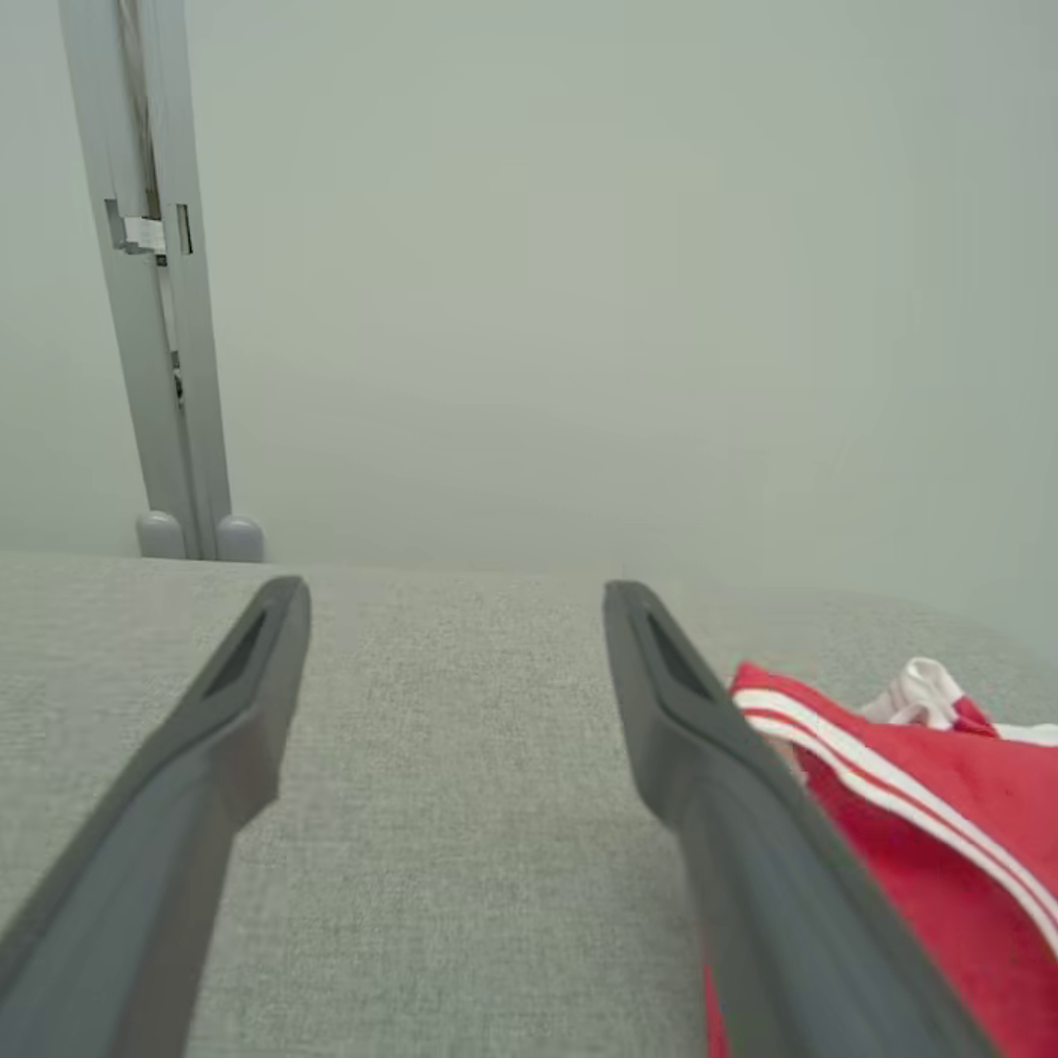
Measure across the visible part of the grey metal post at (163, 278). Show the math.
True span ≈ 8.2 cm
Opposite edges: (105, 287), (207, 273)
Span in the image = √((207 - 105)² + (287 - 273)²) = 103 px
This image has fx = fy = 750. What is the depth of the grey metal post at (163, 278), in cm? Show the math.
Depth = focal length · true span / span in the image = 750 · 8.2 / 103 = 59.7 cm
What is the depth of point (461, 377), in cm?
62.5
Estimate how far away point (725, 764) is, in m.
0.075
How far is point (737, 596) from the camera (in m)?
0.386
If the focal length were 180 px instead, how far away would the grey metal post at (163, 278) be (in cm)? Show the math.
Depth = focal length · true span / span in the image = 180 · 8.2 / 103 = 14.3 cm
